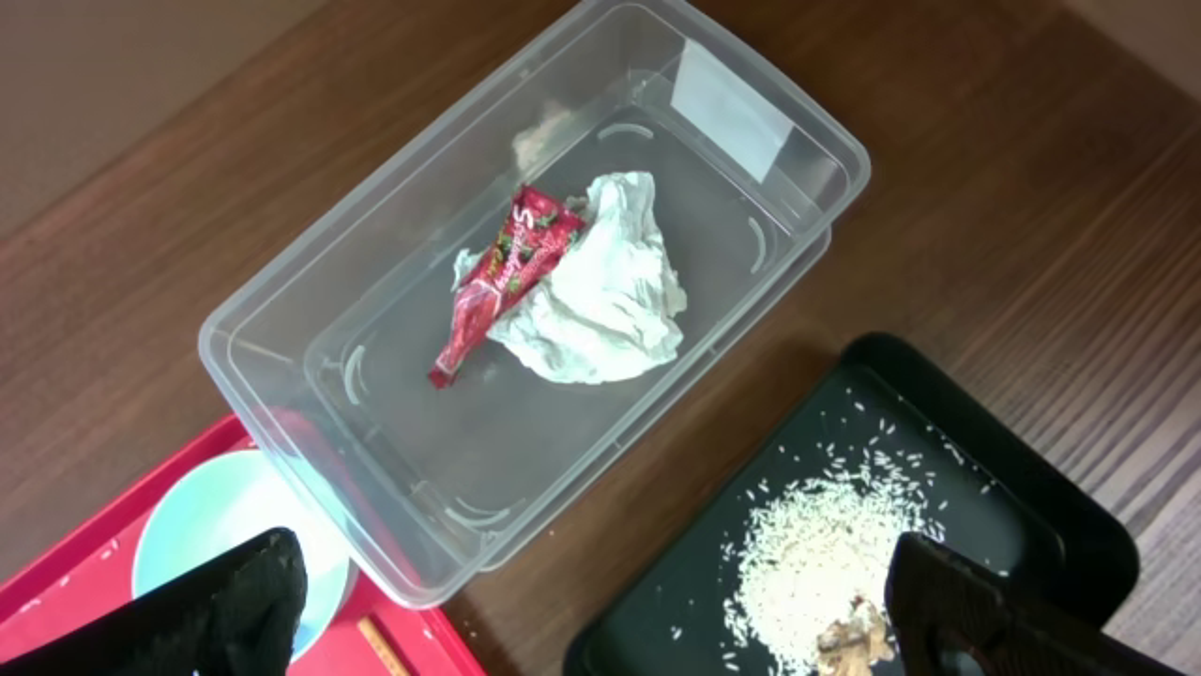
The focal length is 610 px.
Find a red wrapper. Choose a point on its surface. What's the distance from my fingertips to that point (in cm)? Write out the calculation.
Where the fingertips would meet: pixel (593, 560), depth: about 9.5 cm
Red wrapper: pixel (539, 231), depth: about 38.0 cm
Ahead = object depth - fingertip depth = 38.0 - 9.5 = 28.5 cm
Right of the fingertips: about -3.4 cm
Down from the fingertips: about -10.0 cm
Distance = sqrt(ahead^2 + right^2 + down^2) = sqrt(28.5^2 + (-3.4)^2 + (-10.0)^2) = 30.4 cm
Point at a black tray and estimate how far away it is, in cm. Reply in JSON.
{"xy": [1033, 528], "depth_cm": 36.1}
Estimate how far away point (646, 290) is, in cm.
37.2
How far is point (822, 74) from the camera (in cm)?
44.9
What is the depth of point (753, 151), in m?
0.38
